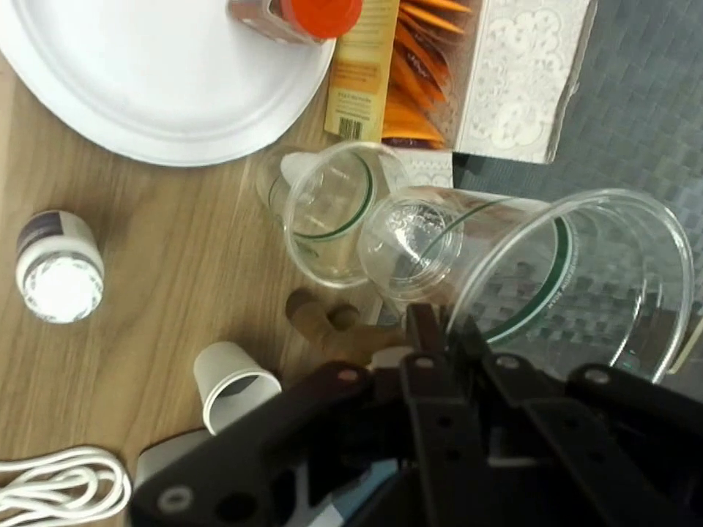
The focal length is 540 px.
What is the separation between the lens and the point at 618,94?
62.0cm

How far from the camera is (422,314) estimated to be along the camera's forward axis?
158mm

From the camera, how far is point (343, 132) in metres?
0.404

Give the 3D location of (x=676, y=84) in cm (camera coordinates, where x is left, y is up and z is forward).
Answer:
(-39.2, 21.6, 65.9)

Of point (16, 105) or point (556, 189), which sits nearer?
point (16, 105)

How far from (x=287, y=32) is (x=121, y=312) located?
0.236m

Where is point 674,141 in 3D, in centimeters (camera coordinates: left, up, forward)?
(-41.5, 15.7, 70.0)

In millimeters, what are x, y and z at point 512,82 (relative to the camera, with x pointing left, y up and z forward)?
(-112, 126, 377)

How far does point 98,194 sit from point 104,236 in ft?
0.099

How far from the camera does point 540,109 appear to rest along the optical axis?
14.96 inches

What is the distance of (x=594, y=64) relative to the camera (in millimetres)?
584

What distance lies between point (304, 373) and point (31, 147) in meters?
0.296

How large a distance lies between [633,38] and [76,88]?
1.864 ft

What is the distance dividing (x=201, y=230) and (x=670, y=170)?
627 mm

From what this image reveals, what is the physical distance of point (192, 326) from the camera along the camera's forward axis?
435 millimetres

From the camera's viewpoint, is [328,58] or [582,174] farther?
[582,174]

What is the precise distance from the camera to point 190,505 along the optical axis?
0.083m

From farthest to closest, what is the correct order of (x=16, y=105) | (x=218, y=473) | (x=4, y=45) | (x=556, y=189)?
(x=556, y=189) → (x=16, y=105) → (x=4, y=45) → (x=218, y=473)

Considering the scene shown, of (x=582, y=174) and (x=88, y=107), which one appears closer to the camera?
(x=88, y=107)

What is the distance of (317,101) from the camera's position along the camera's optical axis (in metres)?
0.418

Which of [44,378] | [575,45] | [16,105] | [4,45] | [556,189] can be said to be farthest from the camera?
[556,189]

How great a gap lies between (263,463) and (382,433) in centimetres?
3.7

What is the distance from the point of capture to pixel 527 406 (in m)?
0.103
